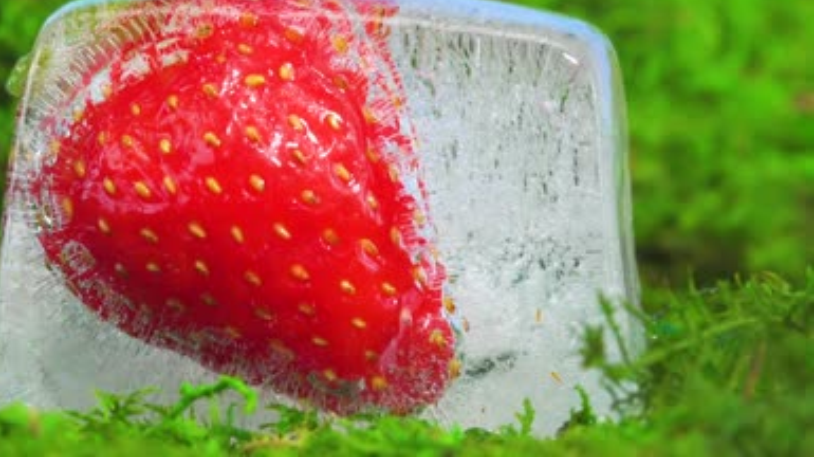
> how wide the strawberry seen at (254, 195) is, in cm? Leave out the unit.
2.8
> Tell me how far it is between the clear ice block seen at (476, 180) and the strawberry seen at (254, 195). [cm] Leave out the unit.
2.0
